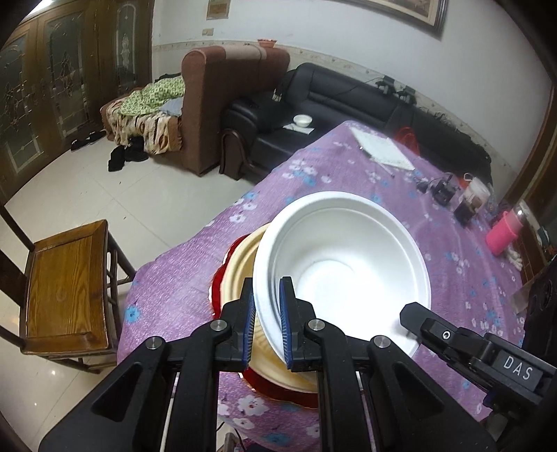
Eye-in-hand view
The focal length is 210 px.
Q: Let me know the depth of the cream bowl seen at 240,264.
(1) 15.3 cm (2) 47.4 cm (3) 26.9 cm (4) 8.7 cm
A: 1
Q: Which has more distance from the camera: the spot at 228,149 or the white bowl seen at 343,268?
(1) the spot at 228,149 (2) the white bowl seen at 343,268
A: 1
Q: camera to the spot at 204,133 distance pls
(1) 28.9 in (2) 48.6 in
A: 2
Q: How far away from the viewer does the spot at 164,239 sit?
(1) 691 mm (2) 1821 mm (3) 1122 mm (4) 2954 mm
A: 3
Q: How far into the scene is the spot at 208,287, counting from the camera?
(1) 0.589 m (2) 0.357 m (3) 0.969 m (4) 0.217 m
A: 4
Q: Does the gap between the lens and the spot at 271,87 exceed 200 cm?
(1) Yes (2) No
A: 2
